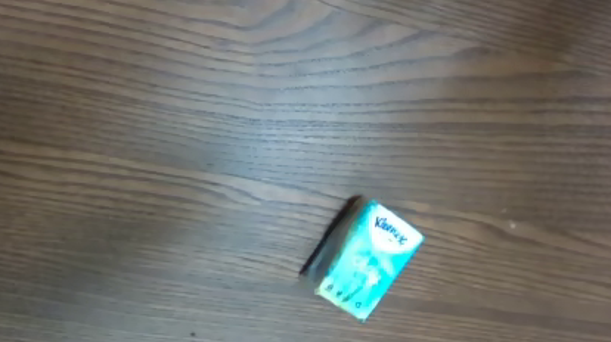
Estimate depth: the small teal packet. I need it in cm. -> 32.4
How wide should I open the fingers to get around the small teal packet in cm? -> 5.3
